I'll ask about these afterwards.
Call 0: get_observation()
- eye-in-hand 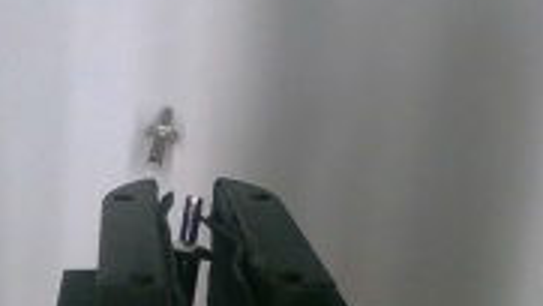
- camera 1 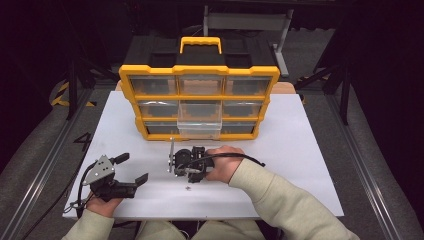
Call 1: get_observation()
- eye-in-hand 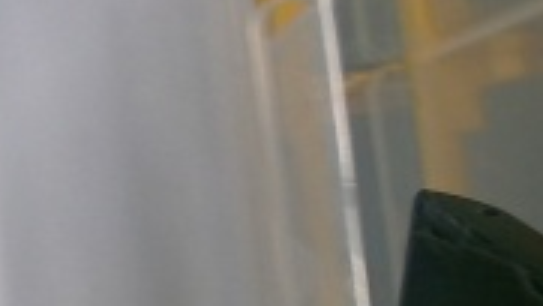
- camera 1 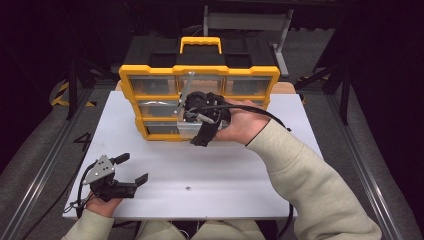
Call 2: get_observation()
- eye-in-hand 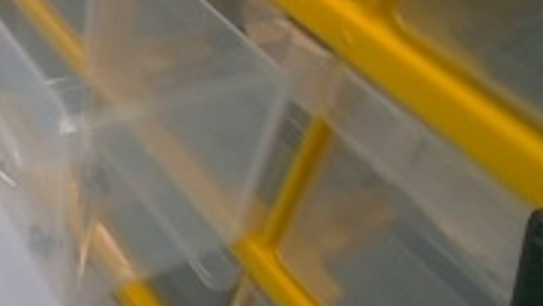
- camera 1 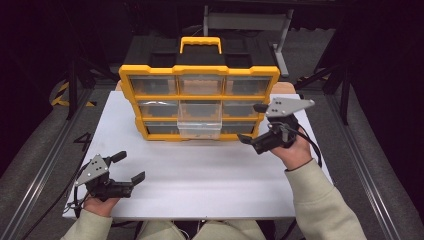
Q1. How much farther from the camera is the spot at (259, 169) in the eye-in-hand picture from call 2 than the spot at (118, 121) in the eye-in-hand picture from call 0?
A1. 4.6 cm

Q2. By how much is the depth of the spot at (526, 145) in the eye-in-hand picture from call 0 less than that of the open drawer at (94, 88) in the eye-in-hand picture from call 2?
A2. 9.1 cm

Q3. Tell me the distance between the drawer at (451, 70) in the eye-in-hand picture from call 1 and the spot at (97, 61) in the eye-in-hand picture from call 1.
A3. Approximately 16.4 cm

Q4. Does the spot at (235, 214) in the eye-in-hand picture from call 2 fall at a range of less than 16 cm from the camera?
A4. No

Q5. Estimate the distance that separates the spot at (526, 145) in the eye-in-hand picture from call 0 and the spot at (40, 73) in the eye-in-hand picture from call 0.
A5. Approximately 13.0 cm

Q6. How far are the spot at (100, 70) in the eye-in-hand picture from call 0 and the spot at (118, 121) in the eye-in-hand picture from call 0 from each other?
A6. Approximately 1.4 cm

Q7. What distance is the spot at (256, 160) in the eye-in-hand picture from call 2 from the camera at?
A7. Approximately 21.0 cm

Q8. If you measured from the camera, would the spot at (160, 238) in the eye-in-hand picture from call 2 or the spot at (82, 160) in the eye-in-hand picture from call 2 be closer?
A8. The spot at (82, 160) in the eye-in-hand picture from call 2

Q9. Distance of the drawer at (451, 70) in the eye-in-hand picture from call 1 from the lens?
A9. Approximately 23.1 cm

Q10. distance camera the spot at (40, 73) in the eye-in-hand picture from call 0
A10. Approximately 16.3 cm

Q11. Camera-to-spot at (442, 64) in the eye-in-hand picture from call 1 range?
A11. Approximately 23.4 cm

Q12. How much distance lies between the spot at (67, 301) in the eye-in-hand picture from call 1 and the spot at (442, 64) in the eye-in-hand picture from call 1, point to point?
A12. Approximately 19.1 cm

